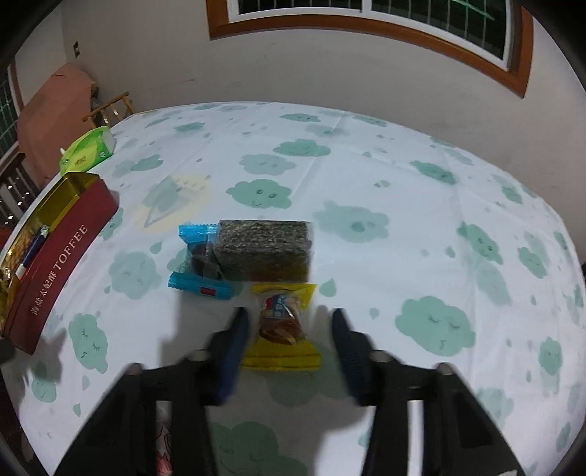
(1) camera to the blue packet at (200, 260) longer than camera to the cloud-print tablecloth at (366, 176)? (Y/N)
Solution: N
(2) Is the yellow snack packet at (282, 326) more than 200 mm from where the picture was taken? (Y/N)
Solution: N
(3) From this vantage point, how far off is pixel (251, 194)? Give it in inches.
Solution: ~8.3 in
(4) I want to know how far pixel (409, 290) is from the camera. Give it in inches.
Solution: ~5.8 in
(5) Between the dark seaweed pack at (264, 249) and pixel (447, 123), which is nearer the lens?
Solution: The dark seaweed pack at (264, 249)
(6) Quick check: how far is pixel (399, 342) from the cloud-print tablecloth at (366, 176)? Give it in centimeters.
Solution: ~17.5 cm
